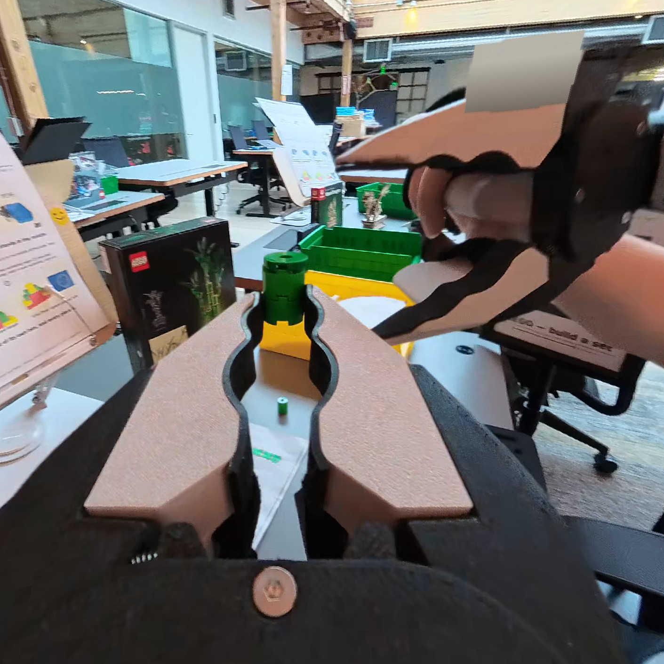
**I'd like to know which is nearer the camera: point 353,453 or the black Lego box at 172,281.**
point 353,453

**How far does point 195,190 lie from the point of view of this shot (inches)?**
105.9

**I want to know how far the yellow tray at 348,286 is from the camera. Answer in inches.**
32.7

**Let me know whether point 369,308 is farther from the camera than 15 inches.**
yes

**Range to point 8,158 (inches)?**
16.7

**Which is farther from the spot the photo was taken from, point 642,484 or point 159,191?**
point 159,191

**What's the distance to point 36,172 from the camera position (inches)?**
60.7

